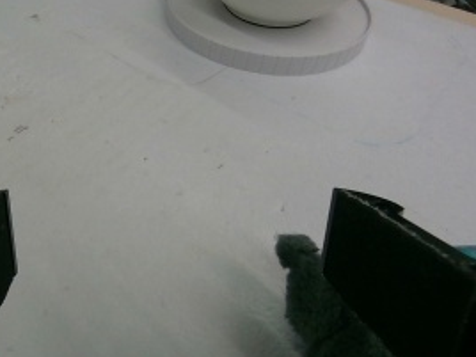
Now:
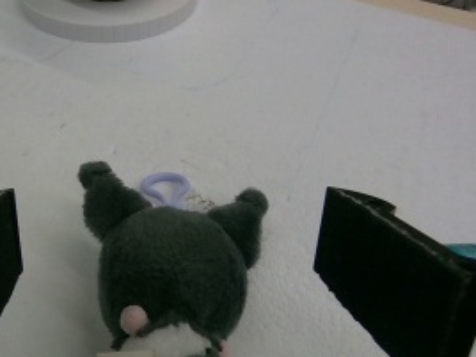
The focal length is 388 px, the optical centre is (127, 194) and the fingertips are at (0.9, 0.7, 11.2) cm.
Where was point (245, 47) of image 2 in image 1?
[431, 101]
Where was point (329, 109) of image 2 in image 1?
out of view
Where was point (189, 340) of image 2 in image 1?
out of view
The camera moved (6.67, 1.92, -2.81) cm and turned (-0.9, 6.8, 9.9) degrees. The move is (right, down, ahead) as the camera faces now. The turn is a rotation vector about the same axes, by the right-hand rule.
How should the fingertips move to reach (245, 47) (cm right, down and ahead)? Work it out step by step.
Match in image 1: (431, 101)
Lens distortion: small
With the camera's turn undone = (431, 101) rotated by (0.9, -6.8, -9.9) degrees = (345, 58)
Parallax in x = 345 - 245 = 100 px
Pixels from centre = 345 - 127 = 218 px
Depth = (focal length × move right - pixels from centre × move ahead) / parallax = (388 × 6.67 - 218 × (-2.81)) / 100 = (2587.96 - (-612.58)) / 100 = 3200.54 / 100 = 32.0 cm
Right of the camera ≈ 9.9 cm
Down from the camera ≈ -12.3 cm
From the fingertips = (right, down, depth) - fingertips = (9.9, -12.3, 32.0) - (0.9, 0.7, 11.2) = (9.0, -13.0, 20.8) cm
Between the fingers? no
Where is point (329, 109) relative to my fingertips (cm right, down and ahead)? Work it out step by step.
Match in image 1: out of view, so can't triangulate
Estimated depth ≈ 26.8 cm
Right of the camera ≈ 14.1 cm
Down from the camera ≈ -6.0 cm
From the fingertips = (right, down, depth) - fingertips = (14.1, -6.0, 26.8) - (0.9, 0.7, 11.2) = (13.2, -6.7, 15.6) cm
Between the fingers? no
